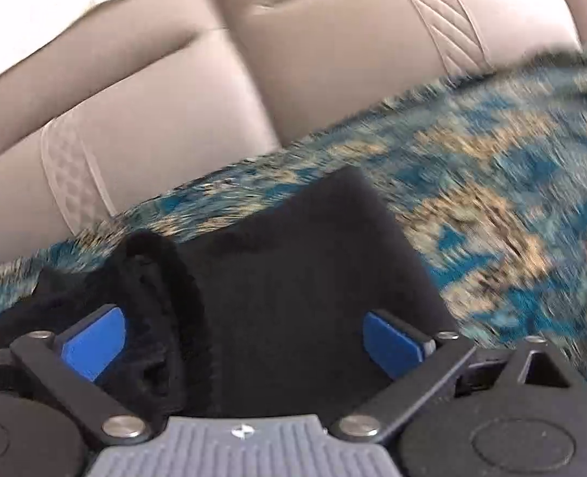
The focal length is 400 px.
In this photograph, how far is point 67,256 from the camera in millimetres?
586

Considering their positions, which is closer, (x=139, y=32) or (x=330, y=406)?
(x=330, y=406)

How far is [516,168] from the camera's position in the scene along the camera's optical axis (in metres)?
0.275

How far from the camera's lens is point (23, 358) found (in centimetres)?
7.0

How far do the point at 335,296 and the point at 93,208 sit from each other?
519 millimetres

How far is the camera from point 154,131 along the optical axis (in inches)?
23.50

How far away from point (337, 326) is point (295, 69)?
496 millimetres

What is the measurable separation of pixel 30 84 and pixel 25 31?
0.120 m

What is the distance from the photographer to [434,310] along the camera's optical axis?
18.9cm

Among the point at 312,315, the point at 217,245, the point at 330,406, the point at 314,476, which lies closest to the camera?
the point at 314,476

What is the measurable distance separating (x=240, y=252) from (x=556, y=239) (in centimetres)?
21.9

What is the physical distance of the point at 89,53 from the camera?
594mm

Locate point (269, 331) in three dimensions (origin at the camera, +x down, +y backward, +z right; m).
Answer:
(0.053, -0.229, -0.013)

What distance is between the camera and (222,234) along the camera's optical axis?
32.6cm

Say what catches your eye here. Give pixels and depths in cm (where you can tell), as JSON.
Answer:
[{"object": "pants", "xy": [302, 258], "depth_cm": 27.0}, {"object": "ribbed waistband", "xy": [161, 279]}]

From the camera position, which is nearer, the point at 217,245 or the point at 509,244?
the point at 509,244

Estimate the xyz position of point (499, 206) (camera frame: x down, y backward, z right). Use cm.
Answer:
(-1.9, -25.0, 14.0)

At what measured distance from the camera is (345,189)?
30.2 centimetres
